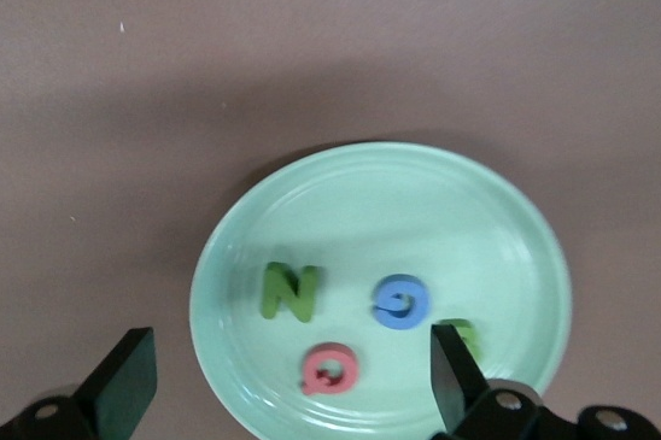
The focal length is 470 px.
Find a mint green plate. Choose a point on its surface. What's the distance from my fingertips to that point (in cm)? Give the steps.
Where the fingertips would meet: pixel (292, 333), depth: about 16.4 cm
Mint green plate: pixel (491, 209), depth: about 24.3 cm
Ahead = object depth - fingertip depth = 24.3 - 16.4 = 7.9 cm
Right of the fingertips: about 9.8 cm
Down from the fingertips: about -3.6 cm
Distance = sqrt(ahead^2 + right^2 + down^2) = sqrt(7.9^2 + 9.8^2 + (-3.6)^2) = 13.1 cm
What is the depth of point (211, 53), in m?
0.236
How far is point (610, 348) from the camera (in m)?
0.275
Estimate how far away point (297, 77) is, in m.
0.238
